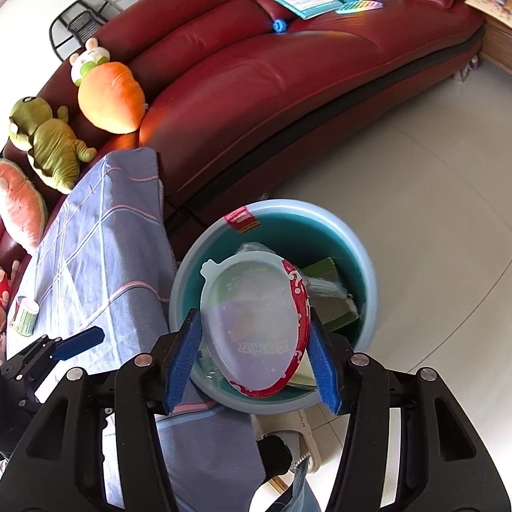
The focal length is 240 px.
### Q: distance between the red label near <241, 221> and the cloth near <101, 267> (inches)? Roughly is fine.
My estimate is 8 in.

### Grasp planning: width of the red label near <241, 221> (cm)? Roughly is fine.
Maybe 3 cm.

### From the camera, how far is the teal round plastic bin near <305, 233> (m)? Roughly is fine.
The camera is 0.30 m from the teal round plastic bin near <305, 233>.

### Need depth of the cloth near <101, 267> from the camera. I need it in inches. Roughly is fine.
Depth: 11 in.

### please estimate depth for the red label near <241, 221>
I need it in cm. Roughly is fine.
The camera is 30 cm from the red label near <241, 221>.

